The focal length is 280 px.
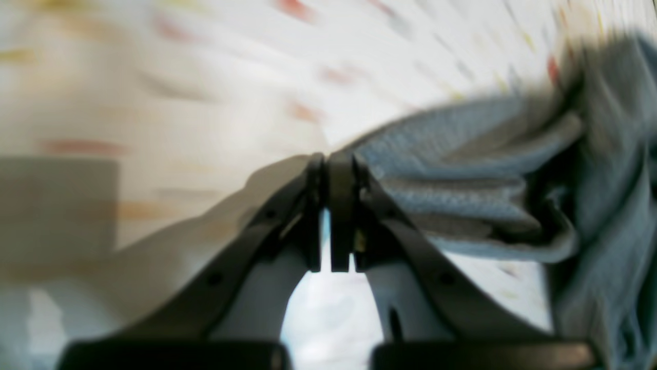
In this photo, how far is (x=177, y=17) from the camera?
104 mm

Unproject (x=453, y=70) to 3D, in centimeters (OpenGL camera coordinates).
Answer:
(7.4, 7.3, -17.2)

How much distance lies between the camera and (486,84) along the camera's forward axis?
188 mm

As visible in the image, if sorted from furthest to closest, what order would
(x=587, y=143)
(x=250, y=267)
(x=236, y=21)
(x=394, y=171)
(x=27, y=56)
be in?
(x=587, y=143) → (x=394, y=171) → (x=236, y=21) → (x=27, y=56) → (x=250, y=267)

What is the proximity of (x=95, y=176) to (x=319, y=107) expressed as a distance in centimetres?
9.1

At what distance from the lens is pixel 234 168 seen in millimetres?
117

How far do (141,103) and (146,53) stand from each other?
18 mm

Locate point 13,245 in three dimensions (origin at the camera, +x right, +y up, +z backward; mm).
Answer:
(-105, -19, -89)

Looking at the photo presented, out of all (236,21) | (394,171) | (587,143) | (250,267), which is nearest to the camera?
(250,267)

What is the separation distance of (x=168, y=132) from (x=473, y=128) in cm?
17.0

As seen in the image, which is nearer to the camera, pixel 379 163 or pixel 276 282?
pixel 276 282

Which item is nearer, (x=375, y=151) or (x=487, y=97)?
(x=375, y=151)

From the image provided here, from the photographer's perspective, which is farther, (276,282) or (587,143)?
(587,143)

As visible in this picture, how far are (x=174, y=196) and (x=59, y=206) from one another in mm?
35

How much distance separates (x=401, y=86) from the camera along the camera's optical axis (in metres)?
0.154

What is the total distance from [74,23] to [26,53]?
0.057 ft

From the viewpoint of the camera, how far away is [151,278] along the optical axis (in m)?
0.106

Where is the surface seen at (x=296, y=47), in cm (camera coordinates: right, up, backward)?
(-1.7, 6.4, -12.6)

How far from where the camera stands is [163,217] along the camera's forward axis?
10.7cm

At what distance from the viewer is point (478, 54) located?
0.183m

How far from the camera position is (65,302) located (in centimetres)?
9.5

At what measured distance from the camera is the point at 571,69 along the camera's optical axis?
23.6cm

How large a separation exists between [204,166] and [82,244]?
4.9 cm
